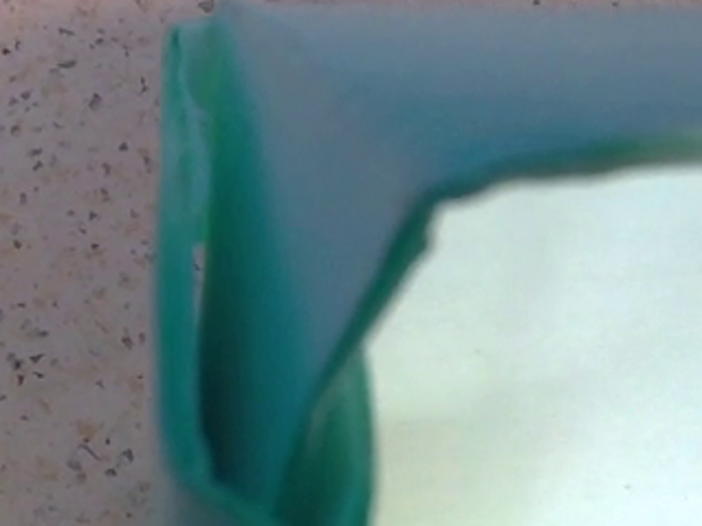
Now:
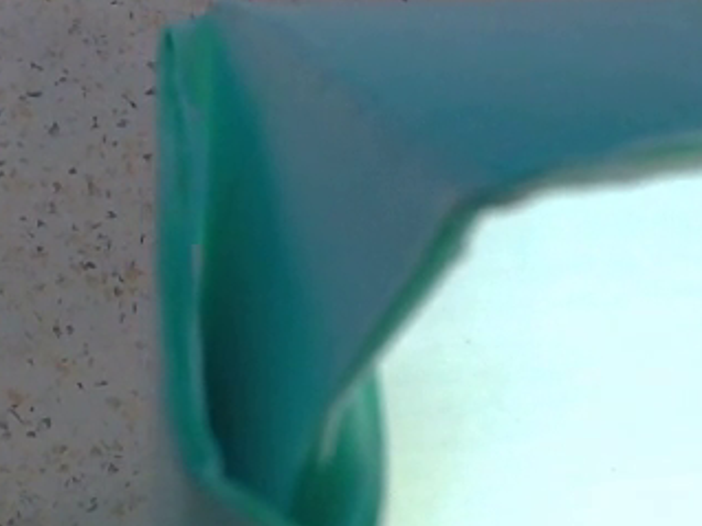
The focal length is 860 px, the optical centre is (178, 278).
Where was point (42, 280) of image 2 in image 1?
[102, 283]
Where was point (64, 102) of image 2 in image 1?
[104, 67]
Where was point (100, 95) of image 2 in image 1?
[145, 52]
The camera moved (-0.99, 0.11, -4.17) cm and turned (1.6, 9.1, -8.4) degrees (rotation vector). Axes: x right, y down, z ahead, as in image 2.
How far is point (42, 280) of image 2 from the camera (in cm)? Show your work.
Match in image 1: (102, 283)
Lens distortion: small
Without the rotation = (102, 283) rotated by (-1.6, -9.1, 8.4) degrees = (-40, 286)
Disparity in x = -40 - 42 = -82 px
Pixels from centre = -40 - 178 = -218 px
Depth = (focal length · move right - pixels from centre · move ahead) / disparity = (860 · (-0.99) - (-218) · (-4.17)) / (-82) = (-851.4 - 909.06) / (-82) = -1760.46 / (-82) = 21.5 cm
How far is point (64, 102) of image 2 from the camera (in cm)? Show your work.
Match in image 1: (104, 67)
Lens distortion: small
Without the rotation = (104, 67) rotated by (-1.6, -9.1, 8.4) degrees = (-4, 69)
Disparity in x = -4 - 64 = -68 px
Pixels from centre = -4 - 178 = -182 px
Depth = (focal length · move right - pixels from centre · move ahead) / disparity = (860 · (-0.99) - (-182) · (-4.17)) / (-68) = (-851.4 - 758.94) / (-68) = -1610.34 / (-68) = 23.7 cm
